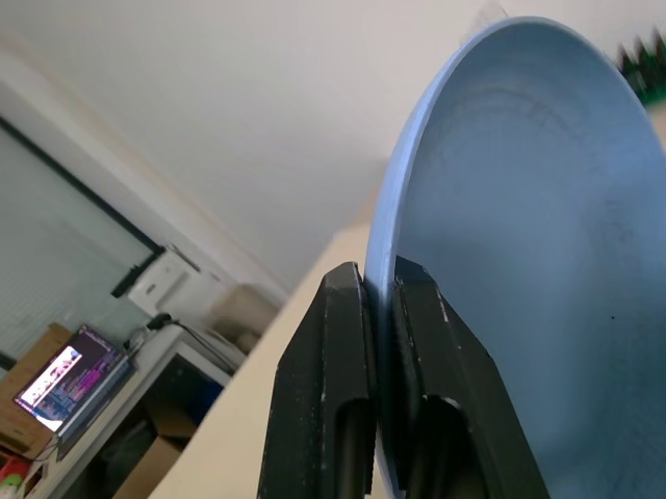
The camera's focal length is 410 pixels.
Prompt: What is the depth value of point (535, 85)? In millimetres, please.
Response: about 148 mm

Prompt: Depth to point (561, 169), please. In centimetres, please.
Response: about 16.8 cm

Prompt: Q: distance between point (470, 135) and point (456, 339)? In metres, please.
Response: about 0.089 m

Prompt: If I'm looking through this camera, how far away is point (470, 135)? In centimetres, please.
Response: about 13.4 cm

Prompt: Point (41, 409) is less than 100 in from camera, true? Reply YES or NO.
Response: YES

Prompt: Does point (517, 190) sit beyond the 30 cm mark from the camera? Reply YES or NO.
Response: NO

